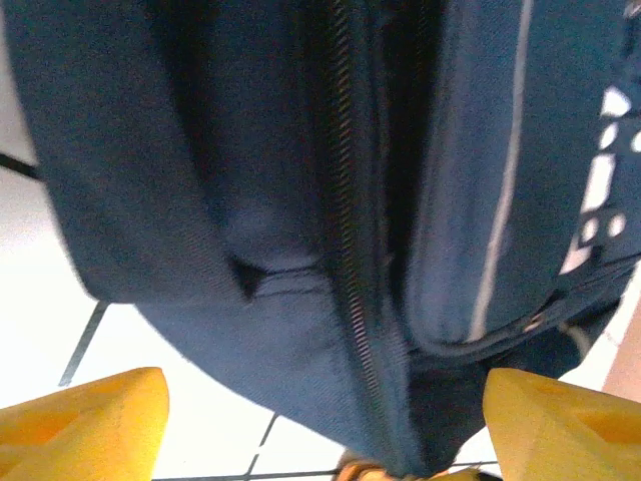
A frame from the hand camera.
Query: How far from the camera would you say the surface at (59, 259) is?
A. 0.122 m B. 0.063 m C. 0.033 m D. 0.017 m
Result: A.
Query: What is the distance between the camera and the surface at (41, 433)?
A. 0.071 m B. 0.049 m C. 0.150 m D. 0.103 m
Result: A.
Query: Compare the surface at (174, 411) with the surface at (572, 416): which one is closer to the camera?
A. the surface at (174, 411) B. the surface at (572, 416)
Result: B.
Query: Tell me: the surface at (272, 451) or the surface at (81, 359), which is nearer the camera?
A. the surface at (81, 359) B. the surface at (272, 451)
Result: A.
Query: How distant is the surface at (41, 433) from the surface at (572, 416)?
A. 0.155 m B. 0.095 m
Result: B.
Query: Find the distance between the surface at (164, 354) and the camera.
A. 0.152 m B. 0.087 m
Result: A.
